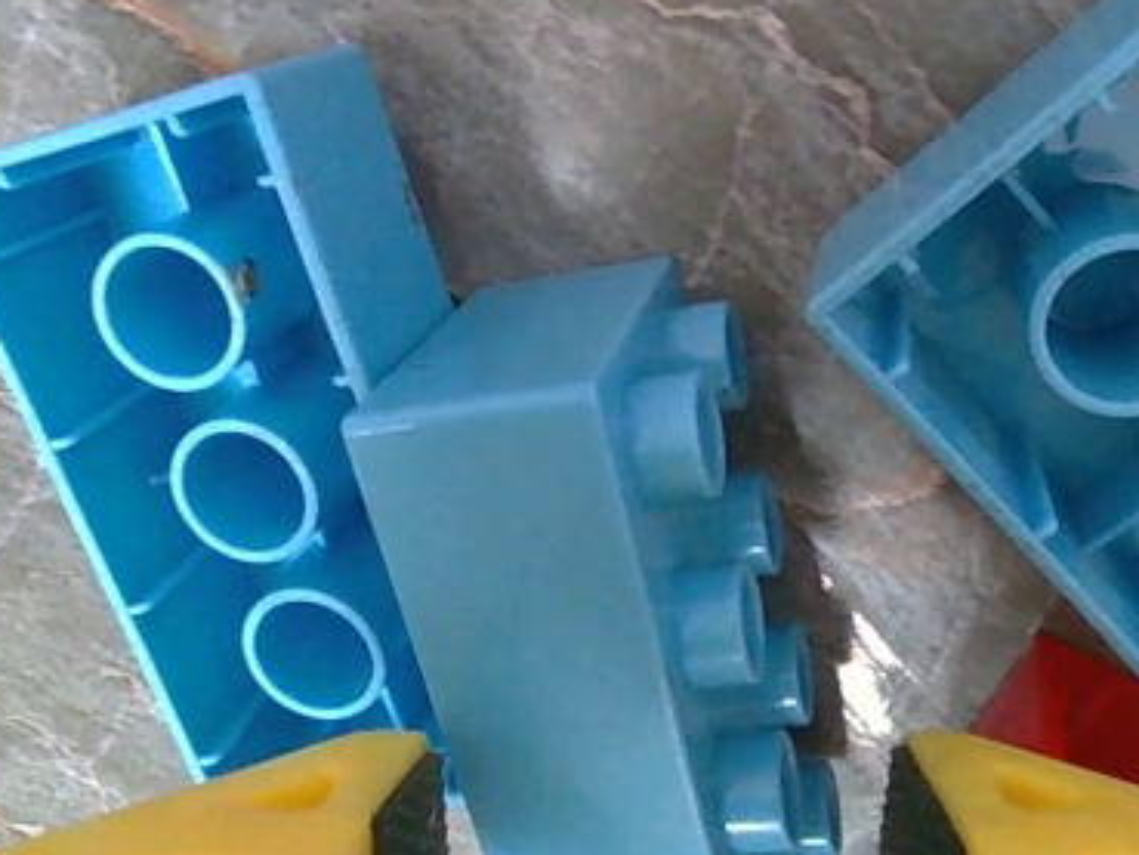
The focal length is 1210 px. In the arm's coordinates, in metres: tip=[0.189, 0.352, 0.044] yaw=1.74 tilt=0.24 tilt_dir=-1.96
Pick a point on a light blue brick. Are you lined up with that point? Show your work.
Light blue brick: at (557, 615)
Going straight down, the gripper lands at: (665, 783)
Gap right in the picture ~ -0.007 m
Gap up in the picture ~ 0.016 m
Picture right, in the arm's axes = (cos(yaw), sin(yaw)) = (cos(1.74), sin(1.74)) = (-0.168, 0.986)
Picture up, in the arm's axes = (-sin(yaw), cos(yaw)) = (-0.986, -0.168)
Move = gap right * picture right + gap up * picture up = -0.007 * (-0.168, 0.986) + 0.016 * (-0.986, -0.168) = (-0.015, -0.010) m
Goal = tip + move = (0.189, 0.352) + (-0.015, -0.010) = (0.174, 0.342) m
Distance to move = sqrt((-0.015)**2 + (-0.010)**2) = 0.018 m
Lined up (within 0.02 m)? 0.018 < 0.02, so yes
